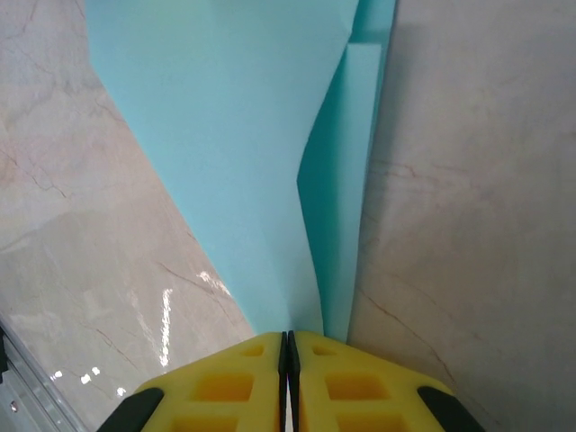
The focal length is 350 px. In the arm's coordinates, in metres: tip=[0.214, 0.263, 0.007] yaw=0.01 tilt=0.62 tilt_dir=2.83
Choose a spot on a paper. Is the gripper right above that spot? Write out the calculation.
Paper: pixel (225, 135)
Where the gripper would land: (293, 346)
Offset right in the image ≈ -0.018 m
Offset up in the image ≈ 0.055 m
Image right, in the arm's axes = (cos(yaw), sin(yaw)) = (cos(0.01), sin(0.01)) = (1.000, 0.010)
Image up, in the arm's axes = (-sin(yaw), cos(yaw)) = (-0.010, 1.000)
Move = offset right · image right + offset up · image up = -0.018 · (1.000, 0.010) + 0.055 · (-0.010, 1.000) = (-0.019, 0.055) m
New position = tip + move = (0.214, 0.263) + (-0.019, 0.055) = (0.195, 0.318) m
Distance to move = √((-0.019)² + 0.055²) = 0.058 m
Lined up (within 0.02 m)? 0.058 ≥ 0.02, so no
